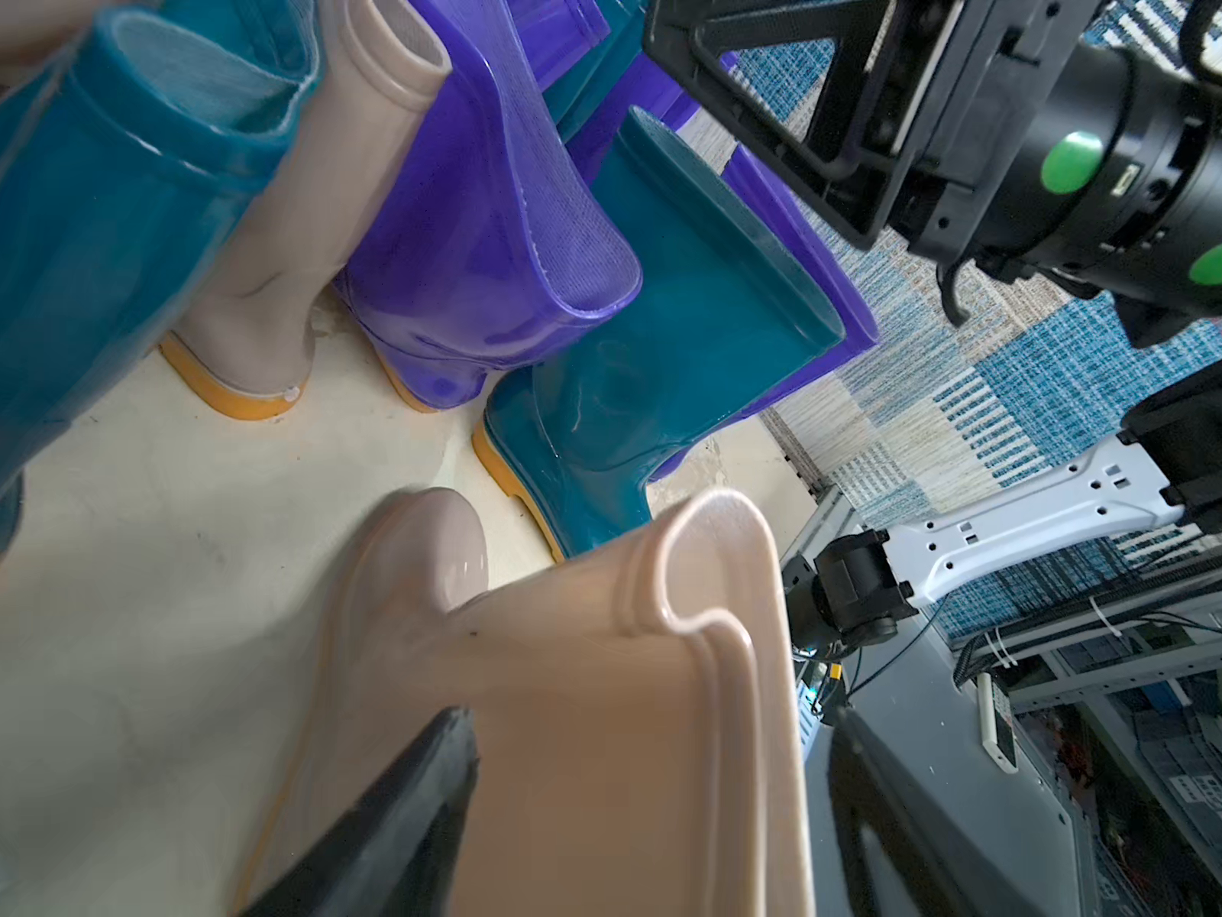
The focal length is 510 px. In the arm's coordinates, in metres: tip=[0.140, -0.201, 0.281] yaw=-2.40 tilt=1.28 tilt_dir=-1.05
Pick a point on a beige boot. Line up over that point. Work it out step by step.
Beige boot: pixel (238, 348)
Where the gripper would land: (342, 865)
Error right in the image ≈ -0.149 m
Error up in the image ≈ 0.216 m
Image right, in the arm's axes = (cos(yaw), sin(yaw)) = (cos(-2.40), sin(-2.40)) = (-0.737, -0.675)
Image up, in the arm's axes = (-sin(yaw), cos(yaw)) = (0.675, -0.737)
Move = error right · image right + error up · image up = -0.149 · (-0.737, -0.675) + 0.216 · (0.675, -0.737) = (0.256, -0.059) m
New position = tip + move = (0.140, -0.201) + (0.256, -0.059) = (0.396, -0.260) m
Distance to move = √(0.256² + (-0.059)²) = 0.263 m
Lined up to begin with (within 0.02 m)? 0.263 ≥ 0.02, so no
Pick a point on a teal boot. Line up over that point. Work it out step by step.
Teal boot: pixel (732, 319)
Where the gripper would land: (342, 865)
Error right in the image ≈ 0.077 m
Error up in the image ≈ 0.222 m
Image right, in the arm's axes = (cos(yaw), sin(yaw)) = (cos(-2.40), sin(-2.40)) = (-0.737, -0.675)
Image up, in the arm's axes = (-sin(yaw), cos(yaw)) = (0.675, -0.737)
Move = error right · image right + error up · image up = 0.077 · (-0.737, -0.675) + 0.222 · (0.675, -0.737) = (0.093, -0.216) m
New position = tip + move = (0.140, -0.201) + (0.093, -0.216) = (0.233, -0.417) m
Distance to move = √(0.093² + (-0.216)²) = 0.235 m
Lined up to begin with (within 0.02 m)? 0.235 ≥ 0.02, so no
